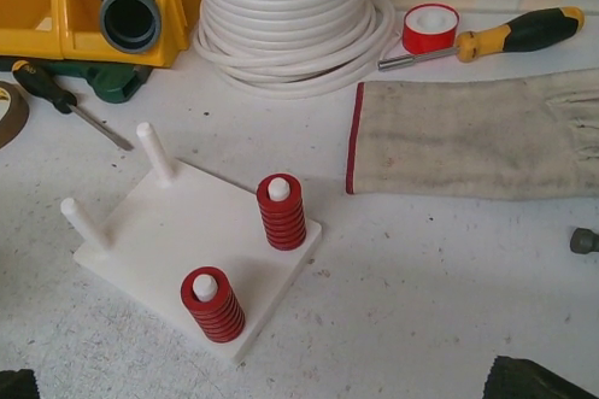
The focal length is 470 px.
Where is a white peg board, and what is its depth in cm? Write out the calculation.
Location: (169, 222)
Endpoints: (137, 302), (220, 179)
Size in pixels = sqrt((220 - 137)^2 + (302 - 179)^2) = 148 px
Real size: about 12.0 cm
Distance from the camera = focal length * real size / size in pixels = 470 * 12.0 / 148 = 38.1 cm
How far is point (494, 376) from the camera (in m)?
0.091
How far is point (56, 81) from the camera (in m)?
0.520
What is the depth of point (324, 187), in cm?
38.5
